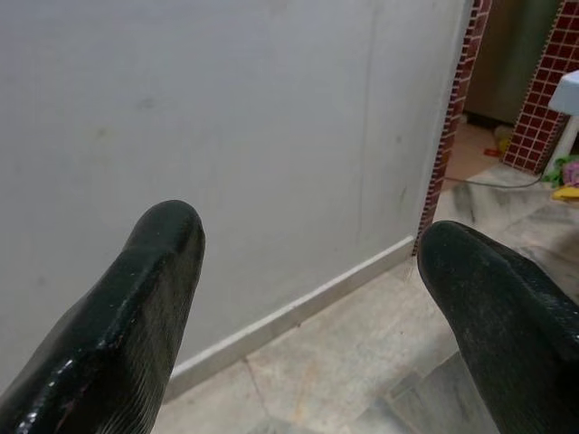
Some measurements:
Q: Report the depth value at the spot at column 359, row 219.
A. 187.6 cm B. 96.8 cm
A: B. 96.8 cm
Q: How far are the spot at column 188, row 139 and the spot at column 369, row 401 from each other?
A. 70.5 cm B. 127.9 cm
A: A. 70.5 cm
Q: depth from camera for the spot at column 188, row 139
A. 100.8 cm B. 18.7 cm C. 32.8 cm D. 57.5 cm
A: D. 57.5 cm
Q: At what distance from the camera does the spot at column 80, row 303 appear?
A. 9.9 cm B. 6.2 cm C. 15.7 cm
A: B. 6.2 cm
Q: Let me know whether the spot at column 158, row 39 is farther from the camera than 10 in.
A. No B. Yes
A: B. Yes
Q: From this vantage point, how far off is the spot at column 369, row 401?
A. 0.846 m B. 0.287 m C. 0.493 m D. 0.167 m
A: A. 0.846 m
